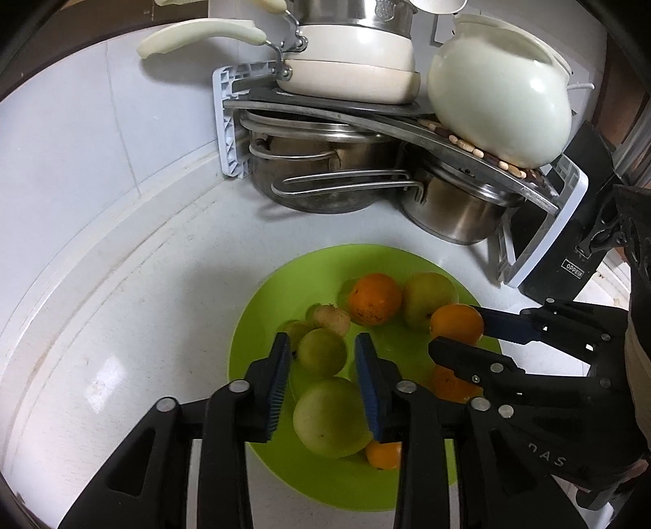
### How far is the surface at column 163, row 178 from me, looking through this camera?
~246 mm

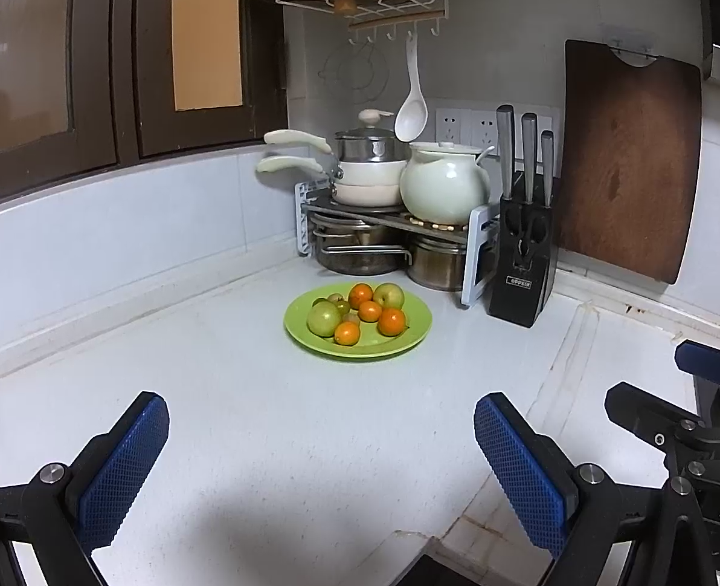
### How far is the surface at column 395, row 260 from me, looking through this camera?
~754 mm

